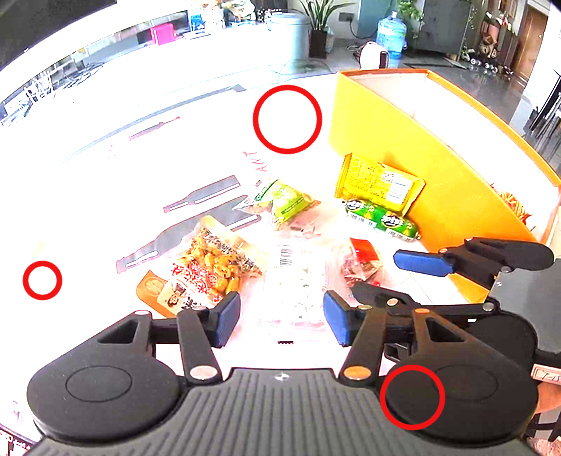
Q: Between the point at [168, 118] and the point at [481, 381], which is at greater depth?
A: the point at [168, 118]
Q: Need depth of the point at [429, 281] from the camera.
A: ~24.3 centimeters
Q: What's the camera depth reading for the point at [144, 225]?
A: ~27.8 centimeters
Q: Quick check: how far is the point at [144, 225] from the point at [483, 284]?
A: ~33.5 centimeters
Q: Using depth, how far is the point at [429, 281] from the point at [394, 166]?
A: ~13.0 centimeters
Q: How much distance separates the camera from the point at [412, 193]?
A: ~24.8 centimeters
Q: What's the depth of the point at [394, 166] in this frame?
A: ~26.1 centimeters
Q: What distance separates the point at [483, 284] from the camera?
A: ~14.2 centimeters
